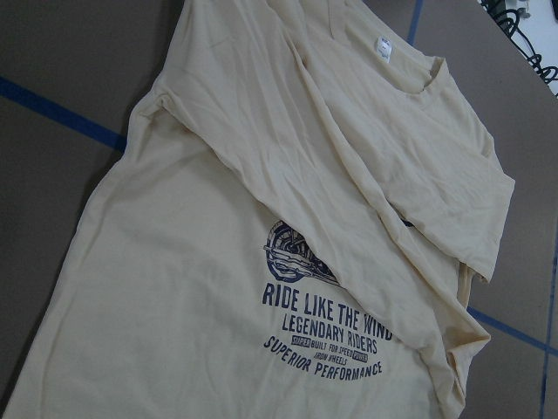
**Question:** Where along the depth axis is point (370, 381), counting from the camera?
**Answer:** 14.4 inches

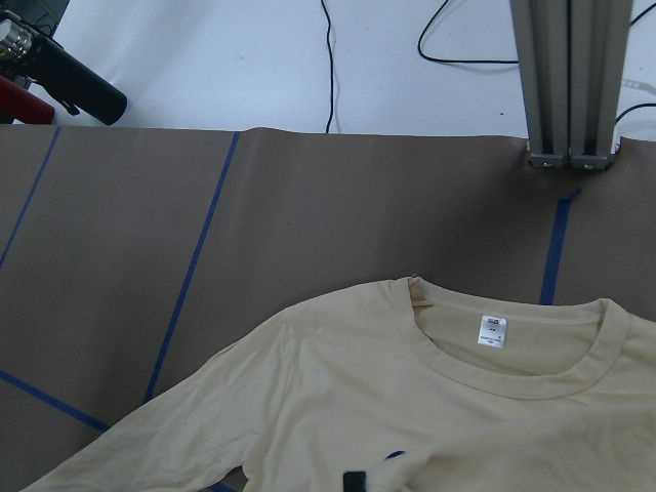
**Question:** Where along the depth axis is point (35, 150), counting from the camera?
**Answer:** 32.9 inches

